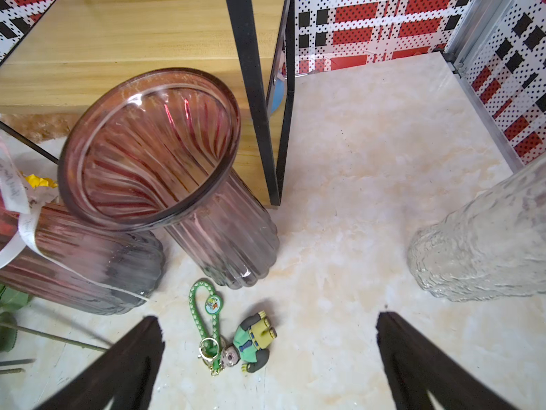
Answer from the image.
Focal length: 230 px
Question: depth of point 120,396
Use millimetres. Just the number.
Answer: 79

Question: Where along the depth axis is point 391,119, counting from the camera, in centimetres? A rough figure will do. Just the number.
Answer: 37

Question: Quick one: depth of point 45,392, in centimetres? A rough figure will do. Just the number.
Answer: 27

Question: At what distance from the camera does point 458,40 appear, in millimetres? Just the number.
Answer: 422

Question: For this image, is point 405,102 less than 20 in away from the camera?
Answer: yes

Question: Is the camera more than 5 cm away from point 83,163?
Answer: yes

